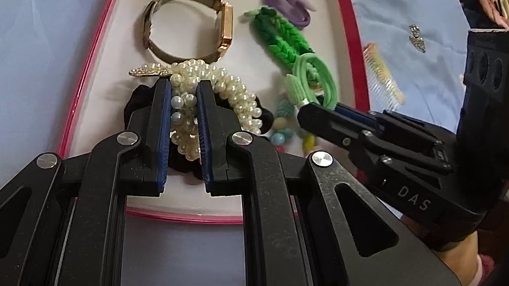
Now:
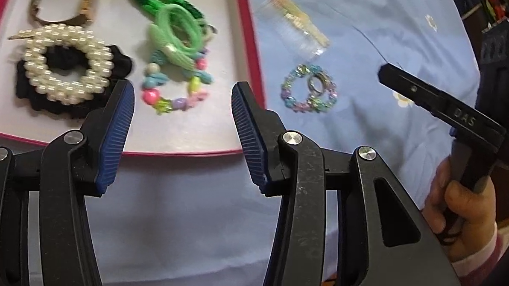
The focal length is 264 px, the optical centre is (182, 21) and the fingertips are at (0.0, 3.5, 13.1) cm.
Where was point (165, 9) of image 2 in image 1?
[303, 58]
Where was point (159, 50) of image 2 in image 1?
[290, 102]
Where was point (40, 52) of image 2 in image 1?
[193, 100]
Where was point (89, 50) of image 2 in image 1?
[238, 102]
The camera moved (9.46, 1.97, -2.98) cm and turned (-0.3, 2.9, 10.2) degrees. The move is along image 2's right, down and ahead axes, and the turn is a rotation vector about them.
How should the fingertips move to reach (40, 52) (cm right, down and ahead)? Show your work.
In image 1: (193, 100)
Lens distortion: too large to triangulate
Depth by eye ≈ 15.6 cm
Right of the camera ≈ -9.4 cm
Down from the camera ≈ 2.1 cm
Offset = (right, down, depth) - fingertips = (-9.4, 2.1, 15.6) - (0.0, 3.5, 13.1) = (-9.4, -1.4, 2.5) cm
Would the fingertips close on that exact spot? no
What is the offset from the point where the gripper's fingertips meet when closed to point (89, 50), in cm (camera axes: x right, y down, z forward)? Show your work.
In image 1: (238, 102)
Lens distortion: small
With the camera's turn undone = (238, 102) rotated by (0.3, -2.9, -10.2) degrees = (237, 90)
Disparity in x = 237 - 89 = 148 px
Pixels from centre = 237 - 182 = 55 px
Depth = (focal length * move right - pixels from centre * move ahead) / disparity = (264 * 9.46 - 55 * (-2.98)) / 148 = (2497.44 - (-163.9)) / 148 = 2661.34 / 148 = 18.0 cm
Right of the camera ≈ -6.7 cm
Down from the camera ≈ 2.1 cm
Offset = (right, down, depth) - fingertips = (-6.7, 2.1, 18.0) - (0.0, 3.5, 13.1) = (-6.7, -1.4, 4.9) cm
Would the fingertips close on that exact spot? no
